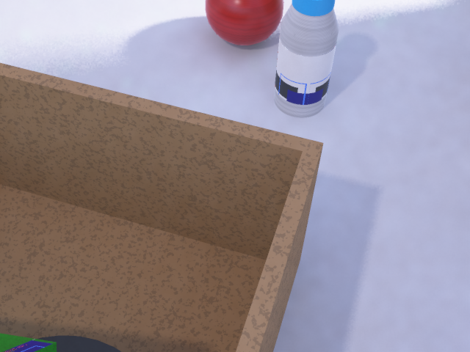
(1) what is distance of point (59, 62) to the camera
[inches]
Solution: 21.3 inches
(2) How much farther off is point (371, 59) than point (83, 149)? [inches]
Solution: 6.4 inches
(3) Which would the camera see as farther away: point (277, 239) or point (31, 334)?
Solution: point (31, 334)
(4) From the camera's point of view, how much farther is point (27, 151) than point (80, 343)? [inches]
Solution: 3.0 inches
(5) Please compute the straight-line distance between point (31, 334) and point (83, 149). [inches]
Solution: 4.6 inches
